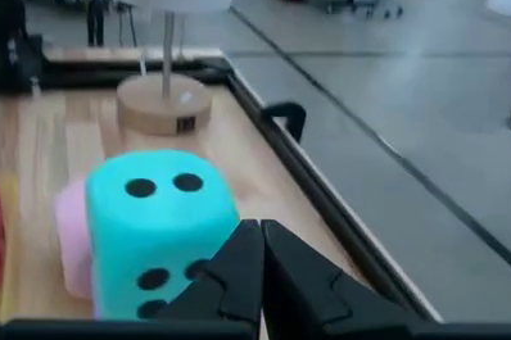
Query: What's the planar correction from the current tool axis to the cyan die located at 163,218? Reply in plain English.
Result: Move 40 mm to the left and 44 mm down.
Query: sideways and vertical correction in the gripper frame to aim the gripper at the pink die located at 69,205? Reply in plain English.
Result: The sideways and vertical offset from the gripper's axis to the pink die located at 69,205 is 131 mm to the left and 92 mm down.
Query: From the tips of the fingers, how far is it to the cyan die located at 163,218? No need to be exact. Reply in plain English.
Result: 109 mm.
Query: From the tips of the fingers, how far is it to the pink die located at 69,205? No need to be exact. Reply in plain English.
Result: 256 mm.
